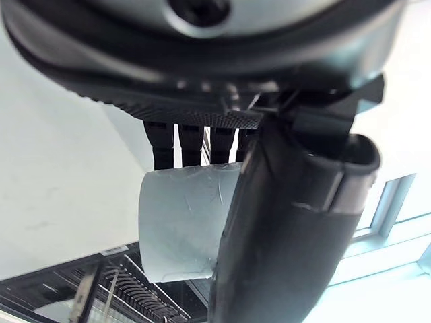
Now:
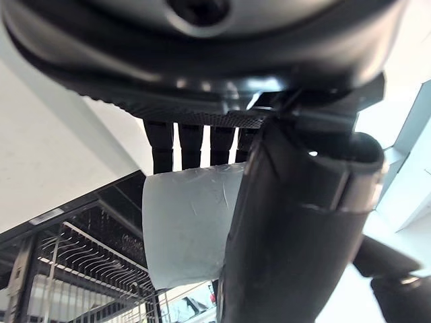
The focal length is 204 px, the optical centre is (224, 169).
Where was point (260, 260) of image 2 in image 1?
on the gripper
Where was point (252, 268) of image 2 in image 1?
on the gripper
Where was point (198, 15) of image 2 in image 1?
on the gripper
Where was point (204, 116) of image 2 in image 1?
on the gripper
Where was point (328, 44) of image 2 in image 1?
on the gripper
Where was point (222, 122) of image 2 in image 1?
on the gripper
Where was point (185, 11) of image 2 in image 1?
on the gripper
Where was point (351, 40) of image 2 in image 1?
on the gripper
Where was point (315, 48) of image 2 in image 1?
on the gripper
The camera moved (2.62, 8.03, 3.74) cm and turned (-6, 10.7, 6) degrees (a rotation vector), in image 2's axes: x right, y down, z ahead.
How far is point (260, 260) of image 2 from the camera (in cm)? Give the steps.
Same point in image 1: it moves with the camera, so can't triangulate
Estimated depth ≈ 6.4 cm
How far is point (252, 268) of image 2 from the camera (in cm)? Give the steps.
Same point in image 1: it moves with the camera, so can't triangulate
Estimated depth ≈ 6.7 cm
